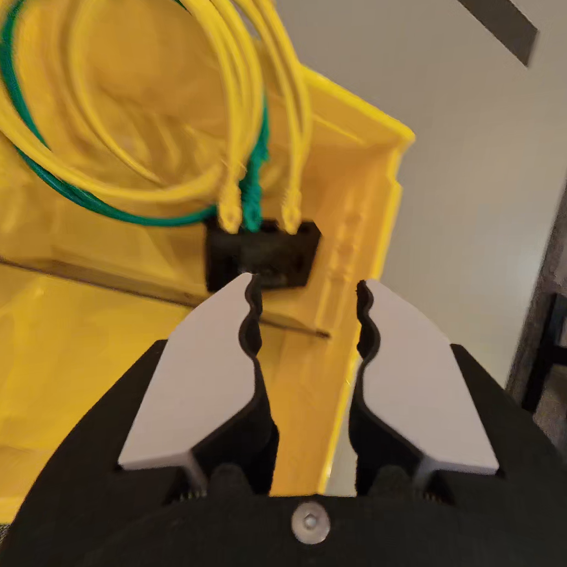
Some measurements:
What's the distance to the yellow bin located at (360, 124) from the camera position (cm)? Use a full sentence.
Answer: From the viewpoint of this photo, the yellow bin located at (360, 124) is 20.6 cm away.
Which would the camera see as farther away: the small black switch located at (258, 259) or the point at (177, 440)? Use a full sentence.
Answer: Of the small black switch located at (258, 259) and the point at (177, 440), the one farther from the camera is the small black switch located at (258, 259).
How far are the small black switch located at (258, 259) and the point at (458, 11) from each other (cm)? Use a full sentence.
Answer: distance from the small black switch located at (258, 259) to the point at (458, 11) is roughly 35.6 cm
please estimate depth for the point at (65, 330)
Give it in cm. Use a full sentence.
Answer: The range from the camera to the point at (65, 330) is 24.1 cm.
